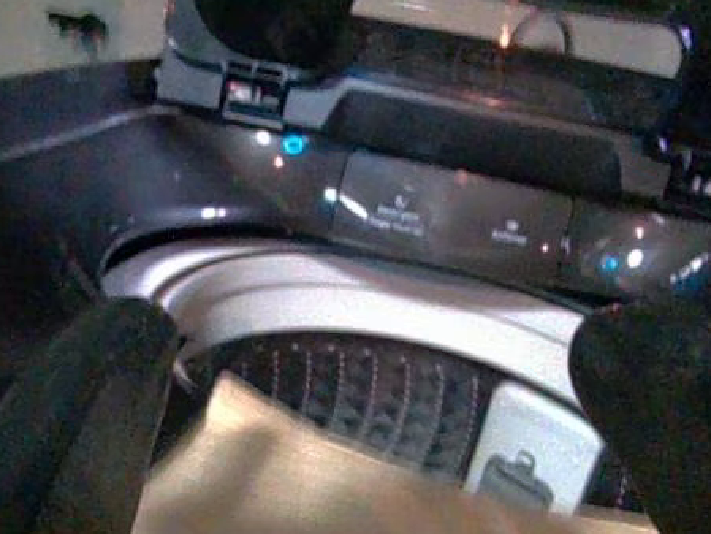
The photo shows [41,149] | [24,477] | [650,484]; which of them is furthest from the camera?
[41,149]

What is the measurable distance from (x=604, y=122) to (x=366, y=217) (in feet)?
0.636

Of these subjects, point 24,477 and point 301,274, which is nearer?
point 24,477

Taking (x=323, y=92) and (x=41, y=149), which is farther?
(x=323, y=92)

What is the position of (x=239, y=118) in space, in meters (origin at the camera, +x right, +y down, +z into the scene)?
(-0.087, -0.111, 0.480)

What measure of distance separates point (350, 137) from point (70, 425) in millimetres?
445

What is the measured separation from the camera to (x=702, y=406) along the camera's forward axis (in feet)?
0.254

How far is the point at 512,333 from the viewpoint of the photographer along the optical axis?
0.508 m

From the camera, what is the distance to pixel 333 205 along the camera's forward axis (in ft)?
1.658

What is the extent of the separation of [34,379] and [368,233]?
1.464ft

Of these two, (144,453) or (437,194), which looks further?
(437,194)

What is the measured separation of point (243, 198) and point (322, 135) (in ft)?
0.255

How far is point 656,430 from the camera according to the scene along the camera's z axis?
0.085 meters

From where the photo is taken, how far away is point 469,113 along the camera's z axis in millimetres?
497

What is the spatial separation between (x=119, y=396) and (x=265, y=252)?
41.9 cm

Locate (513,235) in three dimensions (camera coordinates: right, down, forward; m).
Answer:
(0.124, -0.025, 0.513)

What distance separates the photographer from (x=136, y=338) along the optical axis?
8.5 cm

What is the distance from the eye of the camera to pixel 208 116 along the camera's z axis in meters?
0.477

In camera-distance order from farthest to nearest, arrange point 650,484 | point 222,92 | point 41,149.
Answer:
point 222,92, point 41,149, point 650,484

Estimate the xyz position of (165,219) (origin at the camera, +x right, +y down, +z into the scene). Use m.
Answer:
(-0.141, -0.035, 0.471)

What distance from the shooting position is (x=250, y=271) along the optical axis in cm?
49.3

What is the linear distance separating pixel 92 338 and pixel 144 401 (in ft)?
0.041

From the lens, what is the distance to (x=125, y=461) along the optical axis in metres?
0.079
